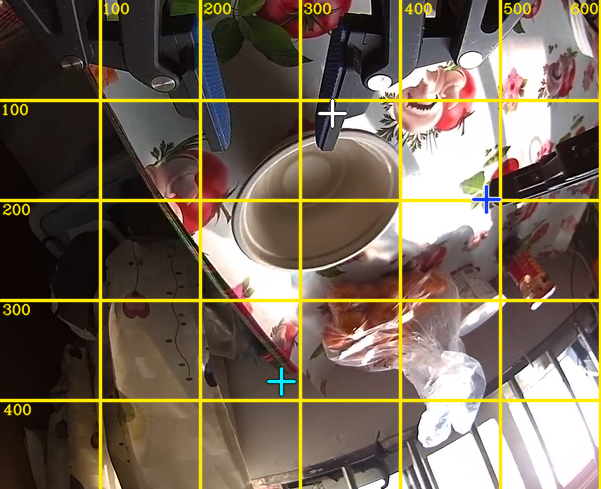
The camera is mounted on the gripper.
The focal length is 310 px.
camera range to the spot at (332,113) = 94 mm.
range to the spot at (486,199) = 375 mm.
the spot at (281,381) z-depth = 640 mm.
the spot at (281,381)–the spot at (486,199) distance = 541 mm.
